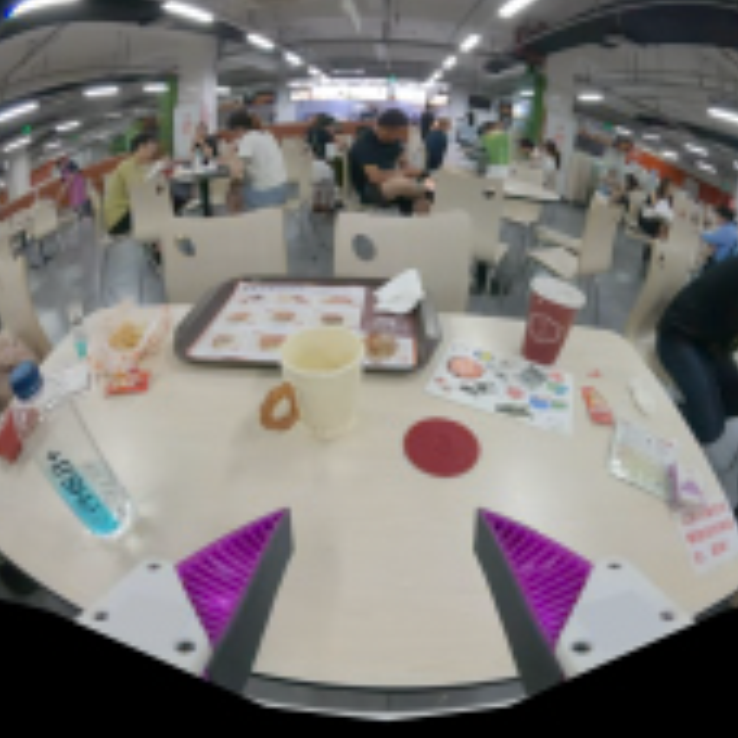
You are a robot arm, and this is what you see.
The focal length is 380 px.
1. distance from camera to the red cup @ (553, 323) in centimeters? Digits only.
51.4
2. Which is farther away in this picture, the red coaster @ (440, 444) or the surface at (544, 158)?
surface at (544, 158)
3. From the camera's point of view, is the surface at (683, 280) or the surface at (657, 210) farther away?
surface at (657, 210)
